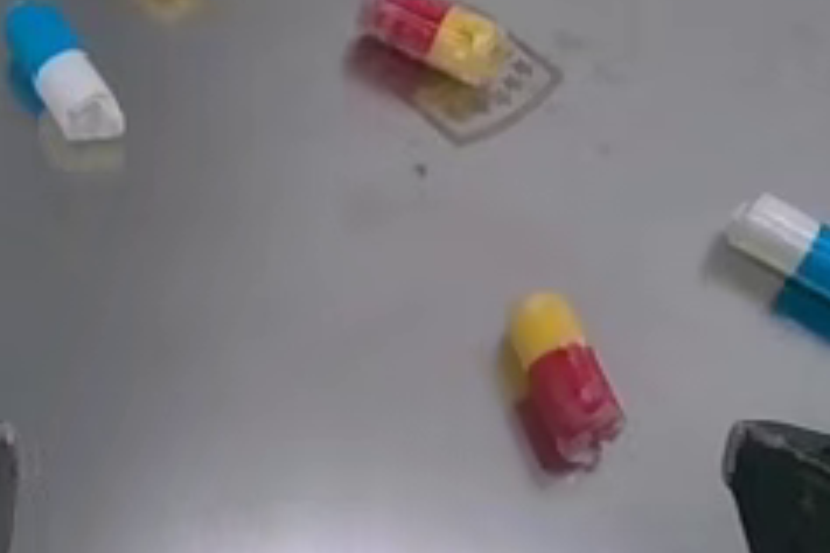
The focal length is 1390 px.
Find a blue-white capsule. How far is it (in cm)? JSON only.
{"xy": [54, 64], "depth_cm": 16.0}
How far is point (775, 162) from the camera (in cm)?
17.1
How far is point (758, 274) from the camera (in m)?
0.161
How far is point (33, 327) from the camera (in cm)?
14.6
